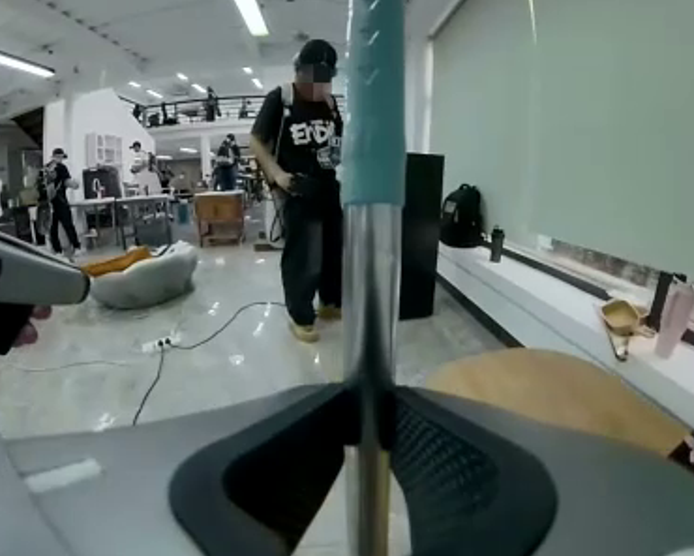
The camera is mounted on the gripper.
The broom at pixel x=372, y=132 sits 0.09 metres from the camera.
Comparing the spot at x=317, y=258 and the spot at x=199, y=23, the smaller distance from the camera belongs to the spot at x=317, y=258.
A string stretched from the spot at x=411, y=237 to the spot at x=439, y=275 would measure 0.88 metres.
The spot at x=612, y=235 is at a depth of 0.86 metres.
From where the picture was taken, the spot at x=135, y=348 is about 1.46 metres away.
The distance from the broom at pixel x=372, y=132 to the spot at x=317, y=258 is 1.42 metres.
